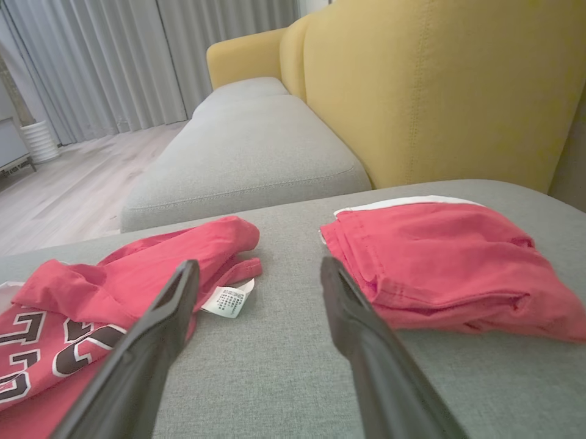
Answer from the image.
### Along the viewing direction, how far away is the yellow backrest at pixel (444, 85)? Measure in centimeters. Digits only.
50.6

### Which lies at the greater depth: point (5, 226) or the garment at pixel (108, 292)?
point (5, 226)

### How far apart are the garment at pixel (108, 292) and point (259, 213) in real space, point to point? Measure in centimeters. Digits only.
23.8

### I'm wondering how far the yellow backrest at pixel (444, 85) is from point (512, 170). Measure in centimeters. Digits only.
21.5

### Checking: how far is point (0, 352) from my camera right now? Measure in centimeters. Digits only.
18.8

### By what amount is point (259, 213) deeper than point (562, 305)? Measure in centimeters. Digits only.
25.3

